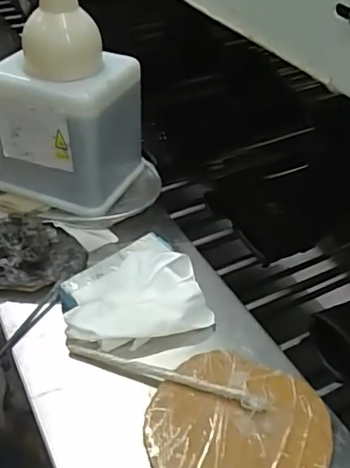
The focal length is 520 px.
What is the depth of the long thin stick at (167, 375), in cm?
48.5
